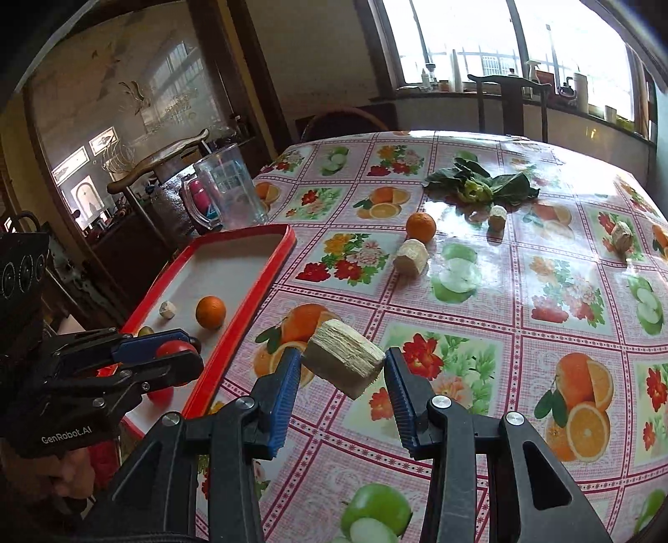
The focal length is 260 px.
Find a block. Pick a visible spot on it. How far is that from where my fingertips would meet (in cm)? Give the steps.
Where the fingertips would meet: at (342, 358), depth ≈ 12.9 cm
Block: at (339, 355), depth ≈ 10.8 cm
Forward = object depth − fingertip depth = 10.8 − 12.9 = -2.1 cm
Right of the fingertips ≈ -0.2 cm
Down from the fingertips ≈ -0.7 cm
Straight-line distance = √(forward² + right² + down²) = √((-2.1)² + (-0.2)² + (-0.7)²) = 2.2 cm
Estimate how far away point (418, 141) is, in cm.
41.3
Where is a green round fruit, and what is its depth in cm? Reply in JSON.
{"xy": [374, 500], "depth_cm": 11.7}
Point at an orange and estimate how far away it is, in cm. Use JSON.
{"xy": [421, 227], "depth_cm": 26.3}
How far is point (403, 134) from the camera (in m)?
0.438
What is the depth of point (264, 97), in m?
1.374
